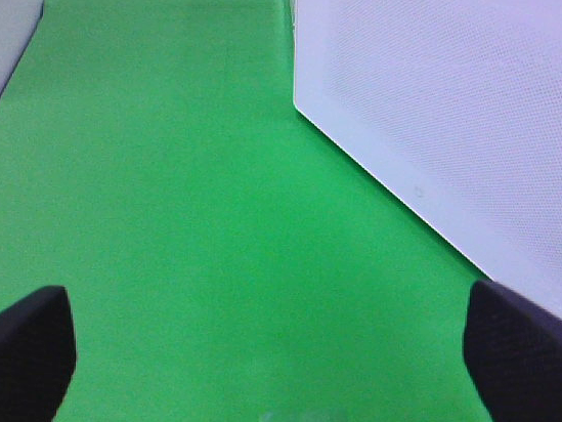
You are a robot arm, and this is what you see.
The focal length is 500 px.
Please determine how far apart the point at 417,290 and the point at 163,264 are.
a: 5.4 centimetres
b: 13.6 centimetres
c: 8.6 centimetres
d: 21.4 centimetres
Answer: d: 21.4 centimetres
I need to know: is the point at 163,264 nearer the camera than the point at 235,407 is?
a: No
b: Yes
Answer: a: No
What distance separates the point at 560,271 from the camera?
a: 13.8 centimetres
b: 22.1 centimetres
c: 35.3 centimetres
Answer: c: 35.3 centimetres
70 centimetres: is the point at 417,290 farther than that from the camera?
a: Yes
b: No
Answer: b: No
